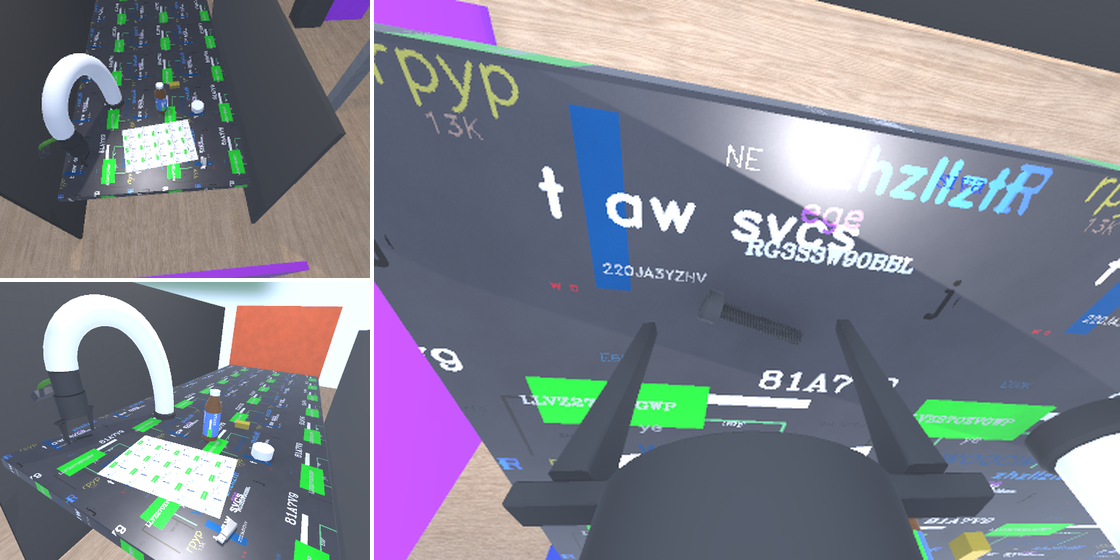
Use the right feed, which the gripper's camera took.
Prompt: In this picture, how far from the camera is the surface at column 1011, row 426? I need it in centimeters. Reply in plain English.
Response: In camera coordinates, the surface at column 1011, row 426 has a depth of 24.3 centimeters.

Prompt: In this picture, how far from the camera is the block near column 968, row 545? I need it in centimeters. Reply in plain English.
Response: In camera coordinates, the block near column 968, row 545 has a depth of 40.4 centimeters.

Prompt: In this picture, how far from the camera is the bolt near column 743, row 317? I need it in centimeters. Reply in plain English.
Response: In camera coordinates, the bolt near column 743, row 317 has a depth of 14.6 centimeters.

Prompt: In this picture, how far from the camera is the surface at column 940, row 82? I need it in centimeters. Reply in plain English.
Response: In camera coordinates, the surface at column 940, row 82 has a depth of 66.6 centimeters.

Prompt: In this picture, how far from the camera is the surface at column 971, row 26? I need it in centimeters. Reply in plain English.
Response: In camera coordinates, the surface at column 971, row 26 has a depth of 53.5 centimeters.

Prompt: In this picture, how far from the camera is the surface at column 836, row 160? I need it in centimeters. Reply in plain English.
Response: In camera coordinates, the surface at column 836, row 160 has a depth of 11.4 centimeters.

